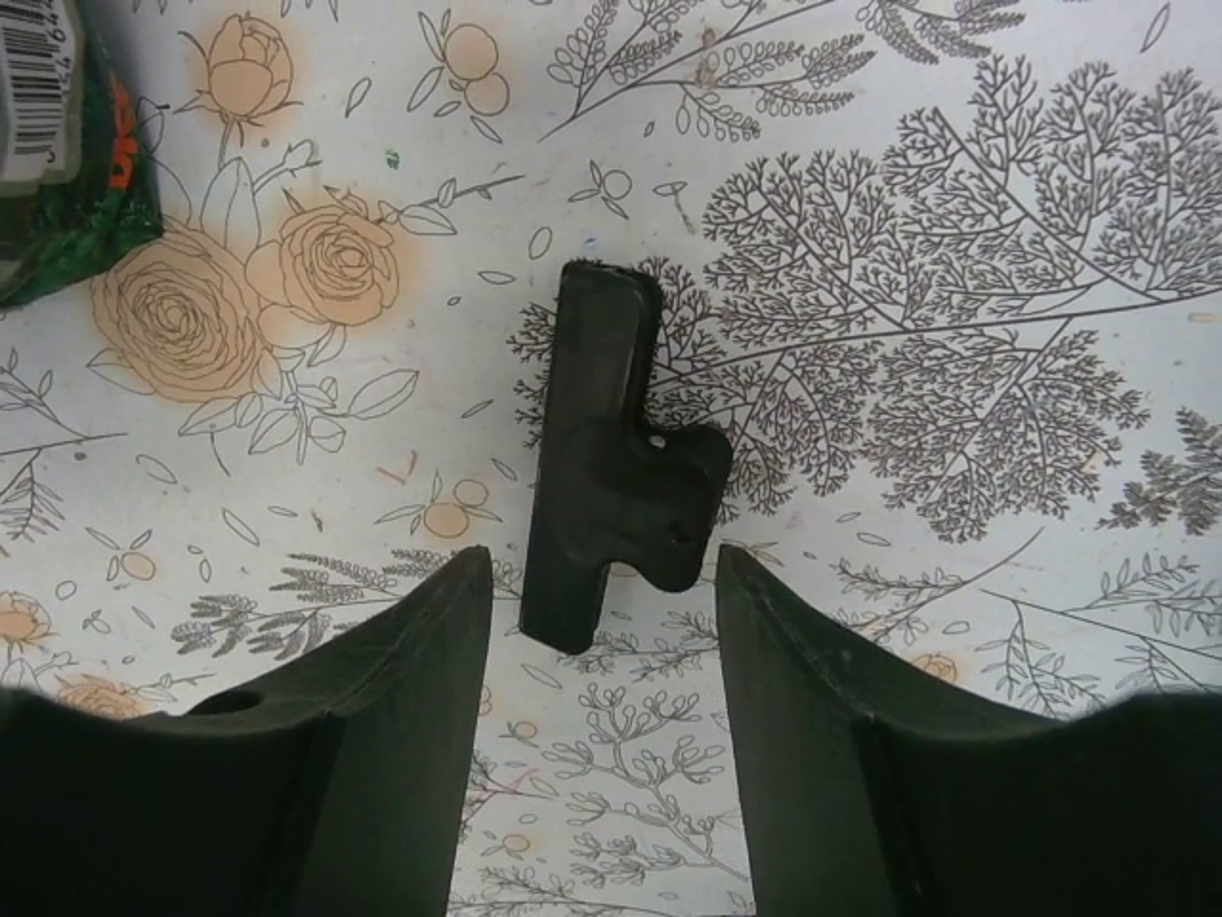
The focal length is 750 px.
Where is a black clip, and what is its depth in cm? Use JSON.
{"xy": [625, 491], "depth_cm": 17.3}
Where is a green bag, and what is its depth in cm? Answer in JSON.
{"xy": [79, 199], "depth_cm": 13.7}
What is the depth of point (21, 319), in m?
0.172
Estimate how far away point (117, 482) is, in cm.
19.2
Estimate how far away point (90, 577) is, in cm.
20.7
